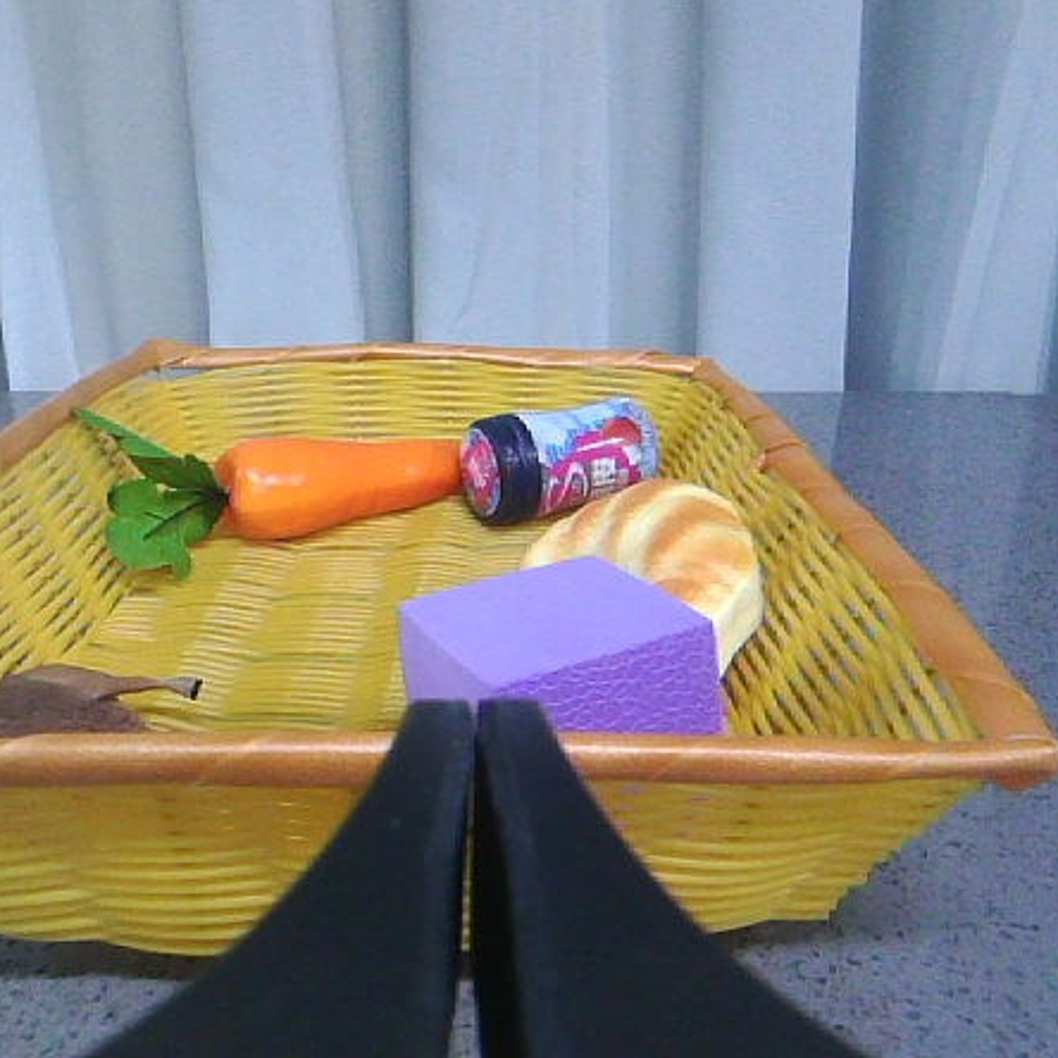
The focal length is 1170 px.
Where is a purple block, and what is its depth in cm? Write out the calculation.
Location: (580, 637)
Opposite edges: (401, 645), (716, 645)
Apparent size = 716 − 401 = 315 px
Real size ≈ 7.7 cm
Depth = focal length × real size ÷ apparent size = 1170 × 7.7 ÷ 315 = 28.6 cm
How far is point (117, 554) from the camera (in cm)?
42.9
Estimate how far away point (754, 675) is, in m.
0.36
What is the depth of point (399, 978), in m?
0.07
